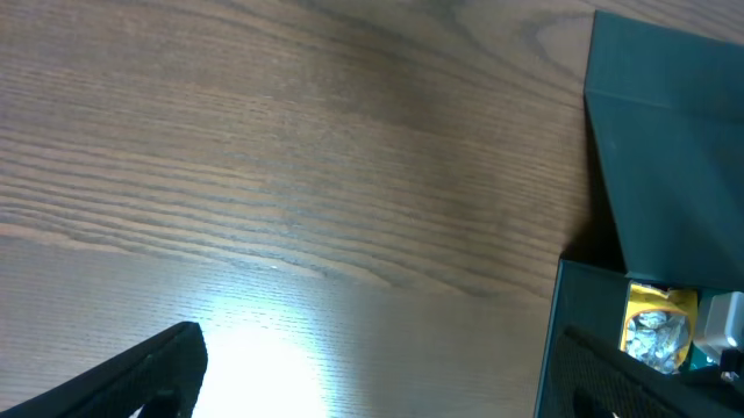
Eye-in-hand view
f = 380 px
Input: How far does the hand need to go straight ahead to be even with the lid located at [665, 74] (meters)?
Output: 0.327 m
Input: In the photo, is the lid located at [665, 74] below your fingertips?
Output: no
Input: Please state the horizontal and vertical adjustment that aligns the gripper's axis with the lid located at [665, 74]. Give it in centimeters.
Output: right 29.2 cm and up 2.9 cm
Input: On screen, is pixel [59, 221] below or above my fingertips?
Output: above
